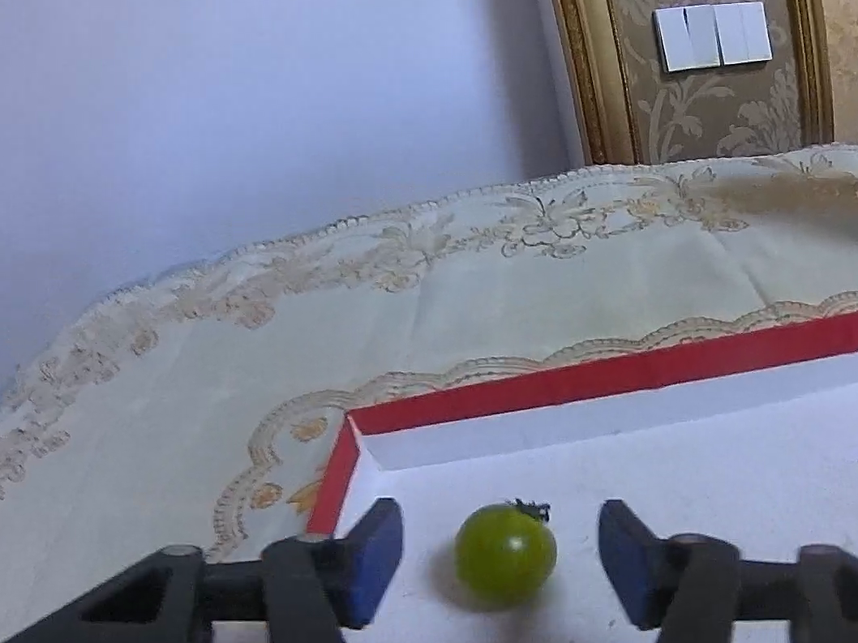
<question>Please determine how far apart the red box at (x=679, y=357) and the small green tomato at (x=506, y=566) are.</question>
<answer>The distance is about 0.113 m.</answer>
<question>From this vantage point, how far off is the red box at (x=679, y=357)?</question>
<answer>It's about 0.238 m away.</answer>
<question>How far should the jaws open to grab the small green tomato at (x=506, y=566)?</question>
<answer>Just about 0.033 m.</answer>
<question>How much distance separates the camera from the small green tomato at (x=506, y=566)?</question>
<answer>0.178 m or so.</answer>
